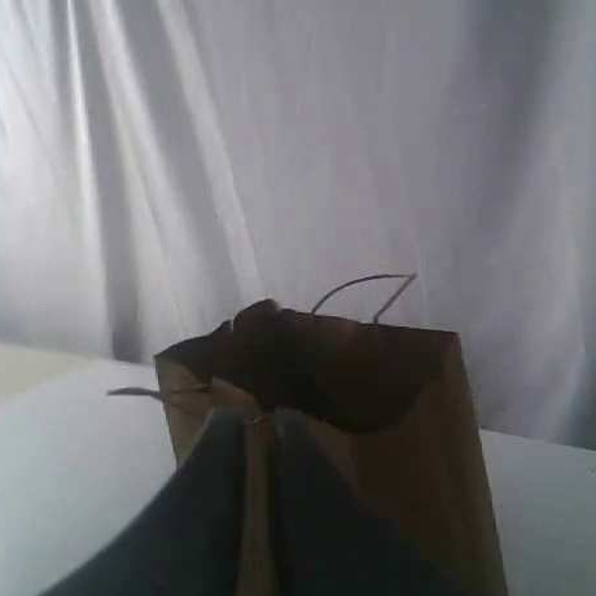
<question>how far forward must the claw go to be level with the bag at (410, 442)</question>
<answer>200 millimeters.</answer>
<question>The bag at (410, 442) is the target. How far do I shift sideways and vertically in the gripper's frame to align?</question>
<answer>91 millimeters to the right and 135 millimeters down.</answer>
